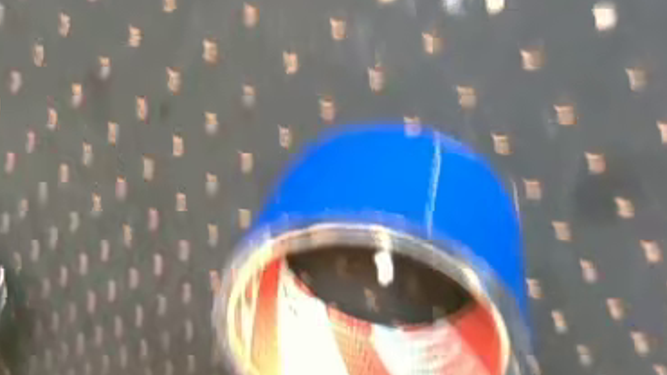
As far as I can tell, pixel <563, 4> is 152 mm from the camera.
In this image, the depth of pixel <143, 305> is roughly 259 mm.
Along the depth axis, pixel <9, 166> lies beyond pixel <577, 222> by 43 mm.
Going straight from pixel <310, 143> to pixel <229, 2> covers 49 mm.
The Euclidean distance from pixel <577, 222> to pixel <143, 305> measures 180 mm.
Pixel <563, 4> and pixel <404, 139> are 52 mm apart.
